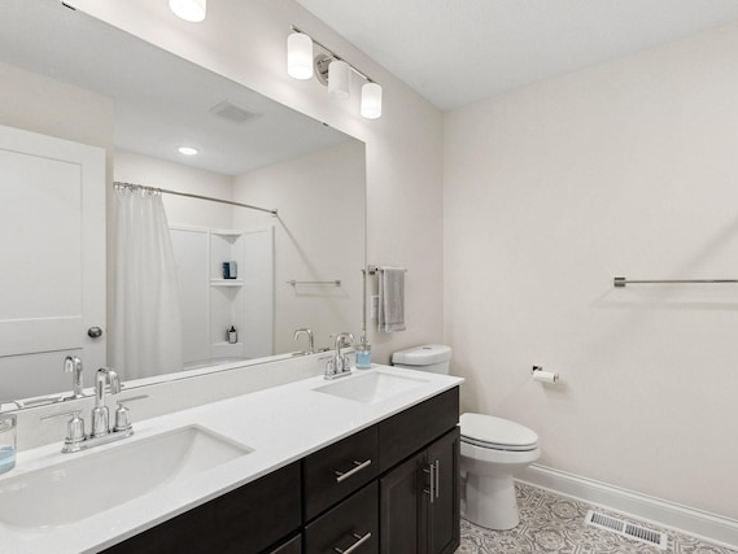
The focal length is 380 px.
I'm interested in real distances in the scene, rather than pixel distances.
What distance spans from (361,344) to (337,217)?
0.66m

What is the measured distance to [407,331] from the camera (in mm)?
2286

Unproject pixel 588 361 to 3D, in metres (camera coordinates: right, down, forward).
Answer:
(1.22, 0.47, 2.07)

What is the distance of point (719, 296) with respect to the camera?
5.66ft

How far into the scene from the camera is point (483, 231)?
2459 millimetres

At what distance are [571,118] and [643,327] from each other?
3.99ft

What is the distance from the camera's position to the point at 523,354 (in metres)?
2.29

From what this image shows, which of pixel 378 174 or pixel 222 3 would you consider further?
pixel 378 174

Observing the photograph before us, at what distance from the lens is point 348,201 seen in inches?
75.4

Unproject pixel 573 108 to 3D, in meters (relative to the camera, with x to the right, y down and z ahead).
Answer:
(1.17, -0.96, 2.13)

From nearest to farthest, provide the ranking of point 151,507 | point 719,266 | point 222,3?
point 151,507, point 222,3, point 719,266

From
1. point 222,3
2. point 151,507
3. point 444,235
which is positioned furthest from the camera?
point 444,235

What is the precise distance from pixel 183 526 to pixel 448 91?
8.07ft

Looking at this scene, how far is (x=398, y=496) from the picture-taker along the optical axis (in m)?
1.28

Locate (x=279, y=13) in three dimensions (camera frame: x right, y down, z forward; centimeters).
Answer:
(-37, -109, 158)

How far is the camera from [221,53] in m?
1.39

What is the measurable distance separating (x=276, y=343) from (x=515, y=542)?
1.45 metres

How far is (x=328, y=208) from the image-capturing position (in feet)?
6.00

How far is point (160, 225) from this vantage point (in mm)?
1272

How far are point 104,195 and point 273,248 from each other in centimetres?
60

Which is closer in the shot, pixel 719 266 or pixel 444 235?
pixel 719 266

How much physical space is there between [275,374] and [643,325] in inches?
72.6

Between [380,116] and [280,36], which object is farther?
[380,116]
